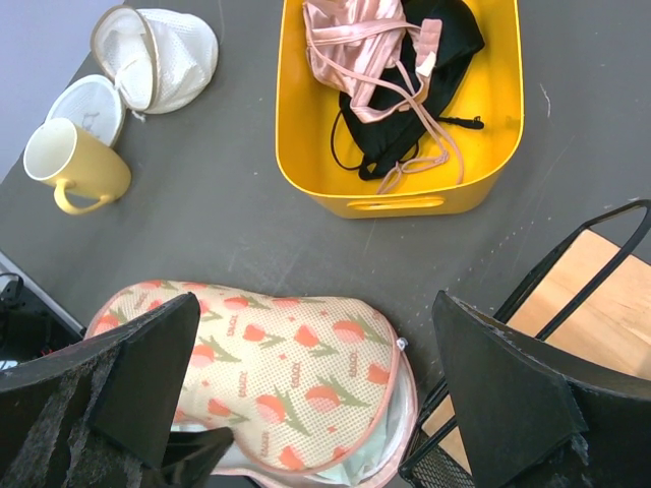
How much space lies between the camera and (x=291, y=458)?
35.9 cm

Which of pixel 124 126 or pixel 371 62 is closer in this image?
pixel 371 62

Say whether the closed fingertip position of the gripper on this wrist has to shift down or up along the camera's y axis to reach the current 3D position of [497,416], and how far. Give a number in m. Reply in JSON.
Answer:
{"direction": "down", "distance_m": 0.021}

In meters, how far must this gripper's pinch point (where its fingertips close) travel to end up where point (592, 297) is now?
0.167

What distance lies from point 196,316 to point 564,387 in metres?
0.120

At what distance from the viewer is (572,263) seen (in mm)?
226

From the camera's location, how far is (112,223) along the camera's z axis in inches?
21.61

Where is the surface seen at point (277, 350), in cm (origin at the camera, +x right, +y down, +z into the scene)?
(-4.6, 9.8, 38.0)

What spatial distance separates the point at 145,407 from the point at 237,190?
419 mm

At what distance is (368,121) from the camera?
39.5cm

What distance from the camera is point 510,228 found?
0.401 m

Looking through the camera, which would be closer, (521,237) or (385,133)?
(521,237)

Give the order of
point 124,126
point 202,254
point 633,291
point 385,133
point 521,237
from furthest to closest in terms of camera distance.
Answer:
point 124,126
point 202,254
point 385,133
point 521,237
point 633,291

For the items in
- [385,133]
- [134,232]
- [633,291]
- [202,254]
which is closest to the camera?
[633,291]

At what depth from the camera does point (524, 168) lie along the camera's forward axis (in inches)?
16.21

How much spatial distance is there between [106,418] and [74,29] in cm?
79.0

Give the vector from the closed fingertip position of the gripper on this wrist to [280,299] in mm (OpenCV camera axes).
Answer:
(-44, 35, 271)

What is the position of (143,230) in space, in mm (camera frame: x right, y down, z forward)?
(-242, -23, 530)

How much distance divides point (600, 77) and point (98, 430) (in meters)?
0.518

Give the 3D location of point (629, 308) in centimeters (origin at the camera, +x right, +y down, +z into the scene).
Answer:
(16.4, 3.3, 21.3)

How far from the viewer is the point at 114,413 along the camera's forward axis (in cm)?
8.9

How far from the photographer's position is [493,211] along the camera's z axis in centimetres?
41.0

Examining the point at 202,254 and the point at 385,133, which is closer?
the point at 385,133

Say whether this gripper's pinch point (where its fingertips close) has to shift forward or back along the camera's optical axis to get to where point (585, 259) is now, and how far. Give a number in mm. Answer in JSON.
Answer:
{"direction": "forward", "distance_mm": 76}

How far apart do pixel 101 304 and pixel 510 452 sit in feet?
1.797

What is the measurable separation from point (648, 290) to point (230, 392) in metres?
0.335

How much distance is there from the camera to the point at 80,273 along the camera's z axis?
1.782ft
